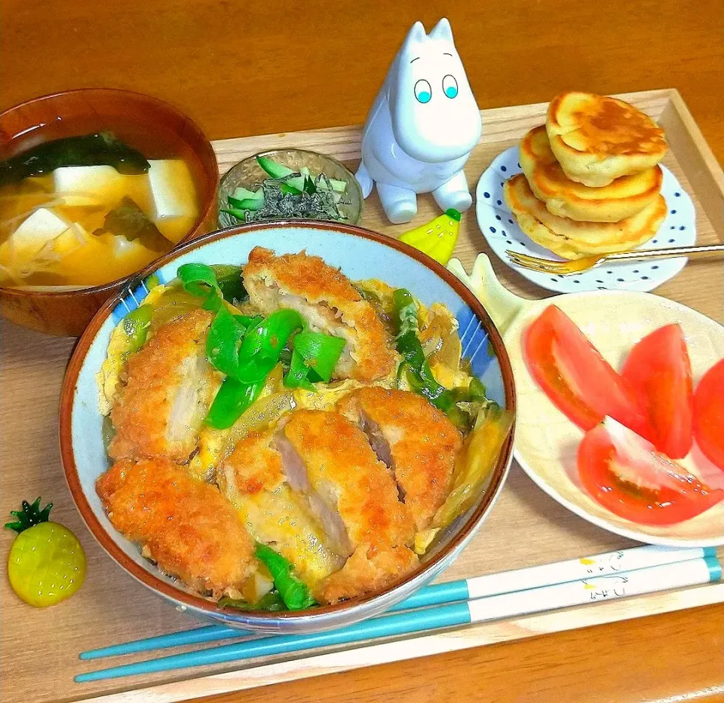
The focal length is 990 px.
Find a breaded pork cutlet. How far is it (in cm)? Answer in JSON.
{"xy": [348, 500], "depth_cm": 30.3}
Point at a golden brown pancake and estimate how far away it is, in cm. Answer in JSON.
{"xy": [577, 231], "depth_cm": 43.2}
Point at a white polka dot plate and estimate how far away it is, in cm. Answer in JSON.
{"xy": [599, 276], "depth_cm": 43.5}
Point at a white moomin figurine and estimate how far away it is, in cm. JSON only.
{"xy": [421, 126], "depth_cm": 39.2}
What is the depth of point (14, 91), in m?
0.524
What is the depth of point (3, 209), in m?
0.401
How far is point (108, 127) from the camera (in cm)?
41.2
